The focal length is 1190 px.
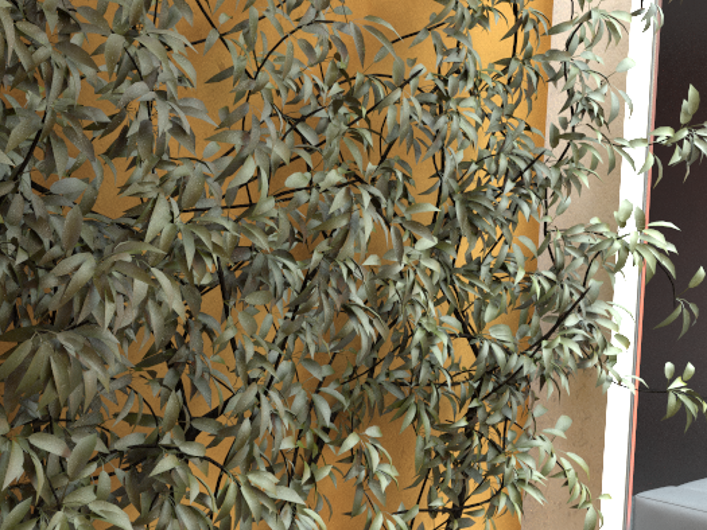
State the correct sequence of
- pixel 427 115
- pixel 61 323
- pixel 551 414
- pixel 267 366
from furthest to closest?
pixel 551 414
pixel 427 115
pixel 267 366
pixel 61 323

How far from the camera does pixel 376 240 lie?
2866 mm

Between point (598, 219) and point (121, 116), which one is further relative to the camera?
point (598, 219)

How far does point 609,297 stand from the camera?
3.19m

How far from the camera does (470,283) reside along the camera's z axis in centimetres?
288

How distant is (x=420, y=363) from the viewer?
8.91 ft

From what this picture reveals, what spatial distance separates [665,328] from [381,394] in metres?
4.15

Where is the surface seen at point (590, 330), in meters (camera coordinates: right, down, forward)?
(0.57, 0.16, 2.89)

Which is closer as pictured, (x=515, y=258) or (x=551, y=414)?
(x=515, y=258)

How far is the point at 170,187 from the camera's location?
6.82 feet

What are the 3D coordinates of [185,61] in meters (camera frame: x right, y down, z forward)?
(-0.30, -0.36, 2.11)

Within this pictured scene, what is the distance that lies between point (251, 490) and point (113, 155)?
628mm

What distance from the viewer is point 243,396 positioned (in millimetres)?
2090

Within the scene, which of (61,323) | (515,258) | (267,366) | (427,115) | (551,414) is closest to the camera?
(61,323)

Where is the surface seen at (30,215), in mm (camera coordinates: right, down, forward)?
(-493, -75, 1812)

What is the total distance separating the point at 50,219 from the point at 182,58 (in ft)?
1.41

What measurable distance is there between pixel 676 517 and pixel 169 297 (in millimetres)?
2271

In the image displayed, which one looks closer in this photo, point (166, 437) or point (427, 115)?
point (166, 437)

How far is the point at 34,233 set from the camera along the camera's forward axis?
1814 mm

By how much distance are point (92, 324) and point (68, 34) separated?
0.45 metres

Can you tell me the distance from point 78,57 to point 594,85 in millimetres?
1801

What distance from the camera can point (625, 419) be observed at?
3256 millimetres

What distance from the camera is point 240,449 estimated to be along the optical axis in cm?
218
